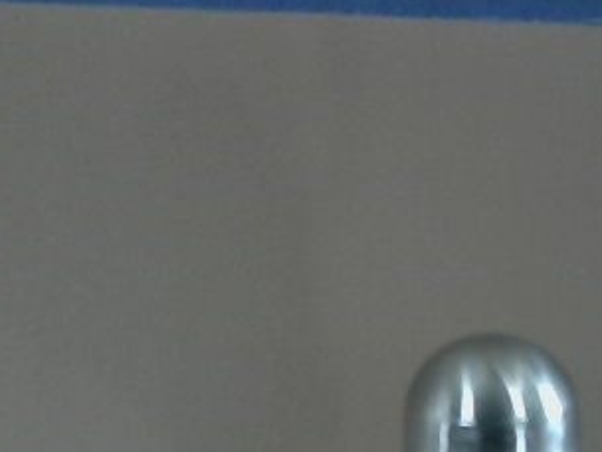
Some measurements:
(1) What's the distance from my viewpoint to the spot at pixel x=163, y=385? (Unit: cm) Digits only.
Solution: 22.2
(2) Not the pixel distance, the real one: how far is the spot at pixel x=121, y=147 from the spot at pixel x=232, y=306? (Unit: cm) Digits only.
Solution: 4.4
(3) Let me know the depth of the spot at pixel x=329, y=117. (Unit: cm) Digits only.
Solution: 21.2
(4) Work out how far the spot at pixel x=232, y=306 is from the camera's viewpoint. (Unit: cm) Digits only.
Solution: 21.8
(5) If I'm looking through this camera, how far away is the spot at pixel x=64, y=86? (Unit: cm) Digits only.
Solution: 21.8
